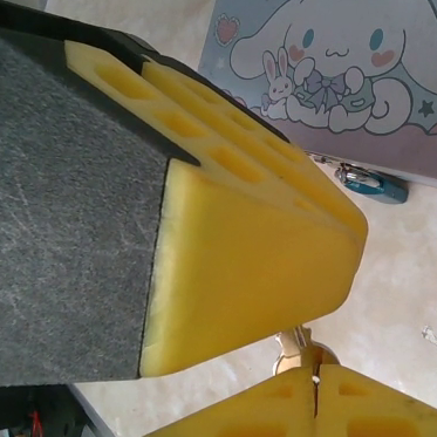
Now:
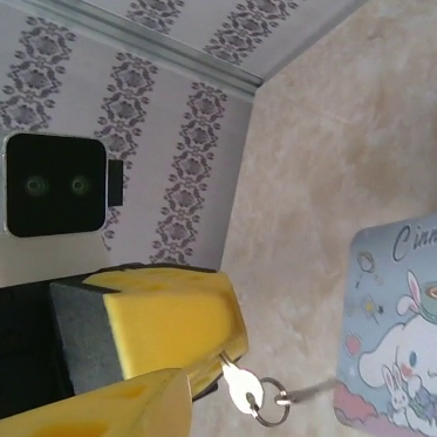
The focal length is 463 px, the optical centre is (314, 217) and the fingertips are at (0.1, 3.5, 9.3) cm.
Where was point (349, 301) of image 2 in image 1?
out of view
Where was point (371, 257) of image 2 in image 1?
out of view
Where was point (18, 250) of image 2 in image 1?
out of view
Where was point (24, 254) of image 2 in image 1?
out of view
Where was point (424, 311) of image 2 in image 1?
out of view
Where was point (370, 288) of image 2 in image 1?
out of view
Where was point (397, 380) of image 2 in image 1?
[282, 66]
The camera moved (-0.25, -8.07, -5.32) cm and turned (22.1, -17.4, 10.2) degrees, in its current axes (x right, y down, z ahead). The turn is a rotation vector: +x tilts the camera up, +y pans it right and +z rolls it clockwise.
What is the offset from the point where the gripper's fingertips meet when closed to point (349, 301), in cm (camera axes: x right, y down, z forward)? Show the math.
In image 1: out of view, so can't triangulate
Estimated depth ~ 31.7 cm
Right of the camera = (x - centre x) * depth / focal length = (349 - 314) * 31.7 / 463 = 2.4 cm
Down from the camera = (y - centre y) * depth / focal length = (301 - 217) * 31.7 / 463 = 5.8 cm
Offset = (right, down, depth) - fingertips = (2.4, 5.8, 31.7) - (0.1, 3.5, 9.3) = (2.3, 2.3, 22.4) cm
Between the fingers? no
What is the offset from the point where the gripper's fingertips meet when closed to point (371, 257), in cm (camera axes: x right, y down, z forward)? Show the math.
In image 1: out of view, so can't triangulate
Estimated depth ~ 30.8 cm
Right of the camera = (x - centre x) * depth / focal length = (371 - 314) * 30.8 / 463 = 3.8 cm
Down from the camera = (y - centre y) * depth / focal length = (257 - 217) * 30.8 / 463 = 2.7 cm
Offset = (right, down, depth) - fingertips = (3.8, 2.7, 30.8) - (0.1, 3.5, 9.3) = (3.7, -0.8, 21.5) cm
Between the fingers? no
